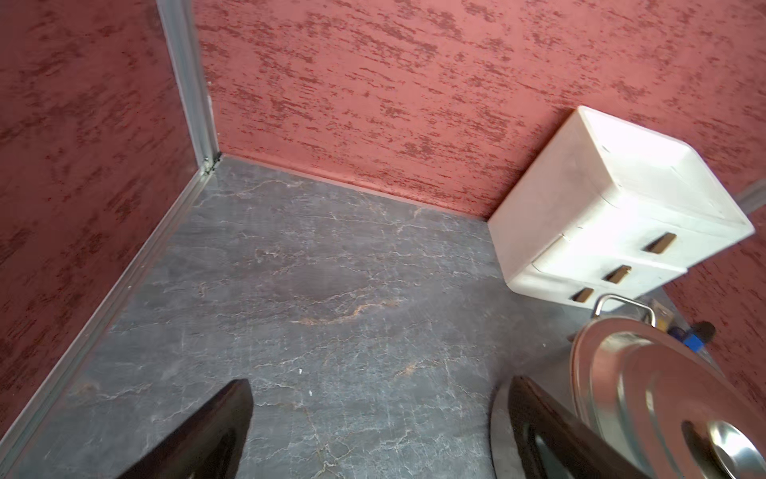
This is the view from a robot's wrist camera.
Left or right of the gripper: the pot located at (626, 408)?
=> Right
What's the approach-axis offset to the pot from the fingertips (mm)? Roughly is fine.
=> 95 millimeters
Self-check: in my camera frame, up or down to aim at the pot?
=> Down
